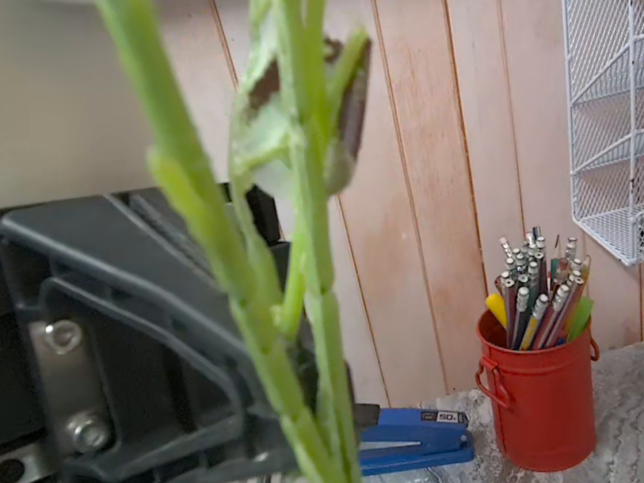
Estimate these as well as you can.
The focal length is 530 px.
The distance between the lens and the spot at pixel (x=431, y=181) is 55 centimeters.
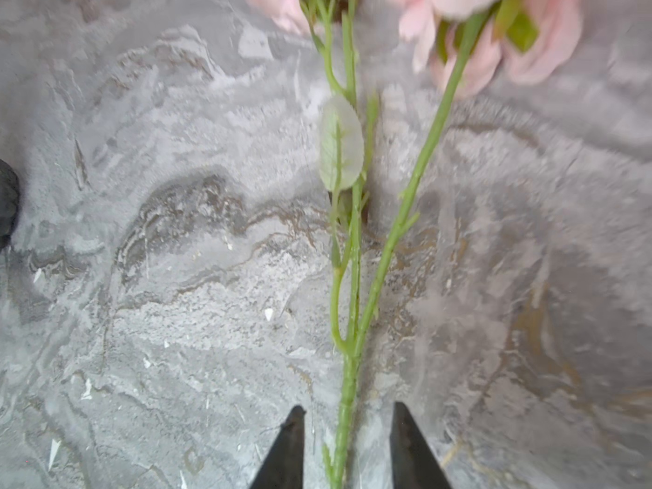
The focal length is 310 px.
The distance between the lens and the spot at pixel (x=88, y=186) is 28 centimeters.
